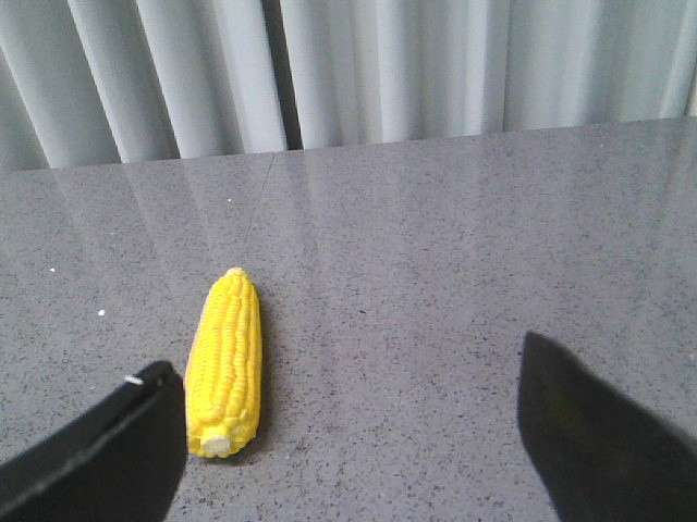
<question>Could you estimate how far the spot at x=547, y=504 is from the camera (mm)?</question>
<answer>294 mm.</answer>
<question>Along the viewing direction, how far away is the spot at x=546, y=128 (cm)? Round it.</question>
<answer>73 cm.</answer>
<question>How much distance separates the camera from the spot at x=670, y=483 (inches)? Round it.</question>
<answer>3 in.</answer>
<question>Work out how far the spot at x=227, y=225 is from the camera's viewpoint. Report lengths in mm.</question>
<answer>591 mm.</answer>
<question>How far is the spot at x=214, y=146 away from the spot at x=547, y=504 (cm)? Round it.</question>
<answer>64 cm.</answer>
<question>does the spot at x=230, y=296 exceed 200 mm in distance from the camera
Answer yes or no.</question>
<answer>Yes.</answer>
